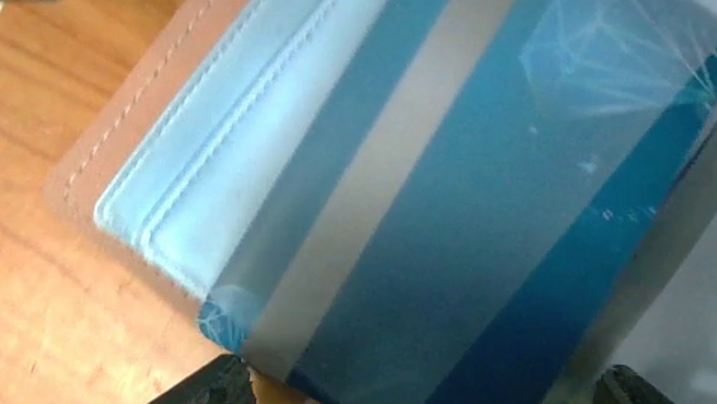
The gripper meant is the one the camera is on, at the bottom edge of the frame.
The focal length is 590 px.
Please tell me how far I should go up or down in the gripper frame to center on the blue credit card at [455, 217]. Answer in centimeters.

up 3 centimeters

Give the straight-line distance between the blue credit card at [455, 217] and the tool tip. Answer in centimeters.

3 centimeters

